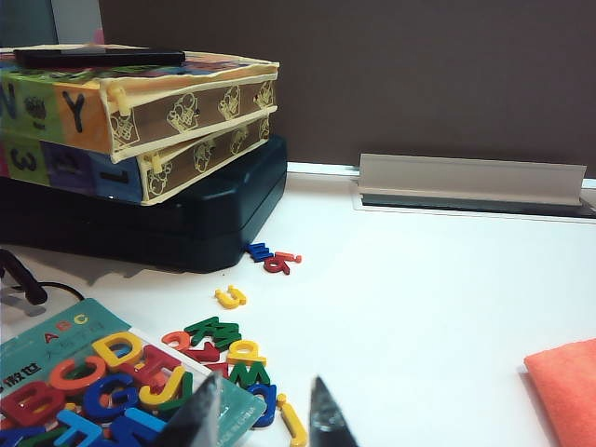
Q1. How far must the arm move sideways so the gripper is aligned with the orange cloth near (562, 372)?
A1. right by 195mm

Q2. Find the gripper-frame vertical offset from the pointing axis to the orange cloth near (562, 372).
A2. down by 166mm

